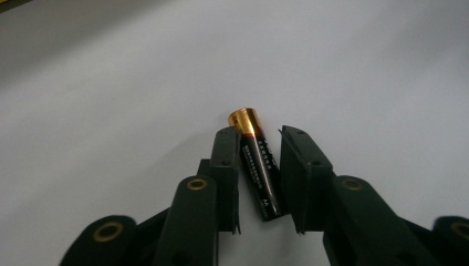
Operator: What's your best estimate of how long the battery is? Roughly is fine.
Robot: 0.05 m
